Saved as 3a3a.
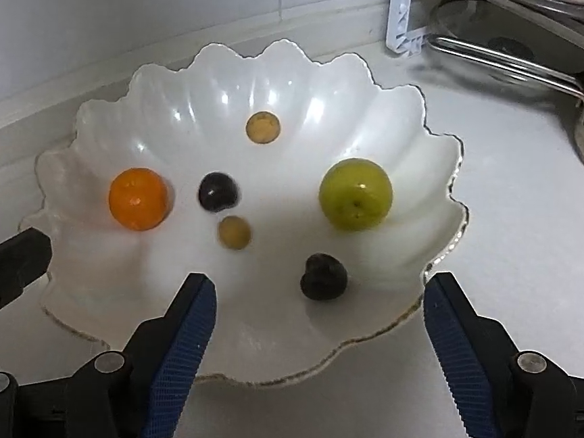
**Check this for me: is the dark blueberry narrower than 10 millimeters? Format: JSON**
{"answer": false}

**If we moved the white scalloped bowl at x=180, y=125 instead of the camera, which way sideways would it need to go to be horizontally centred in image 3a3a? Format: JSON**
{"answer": "right"}

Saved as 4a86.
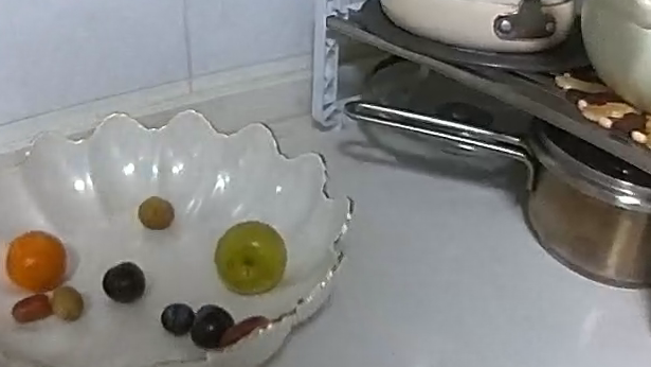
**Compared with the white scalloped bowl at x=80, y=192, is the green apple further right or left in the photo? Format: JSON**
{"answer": "right"}

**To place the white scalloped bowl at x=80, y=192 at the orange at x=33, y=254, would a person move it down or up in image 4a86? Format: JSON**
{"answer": "down"}

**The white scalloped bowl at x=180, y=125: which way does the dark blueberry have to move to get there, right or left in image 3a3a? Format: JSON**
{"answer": "left"}

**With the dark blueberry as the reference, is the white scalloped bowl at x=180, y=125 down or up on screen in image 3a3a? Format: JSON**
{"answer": "up"}

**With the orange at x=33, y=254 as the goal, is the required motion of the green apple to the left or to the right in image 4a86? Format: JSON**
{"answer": "left"}

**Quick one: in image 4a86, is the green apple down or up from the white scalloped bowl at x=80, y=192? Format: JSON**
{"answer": "down"}

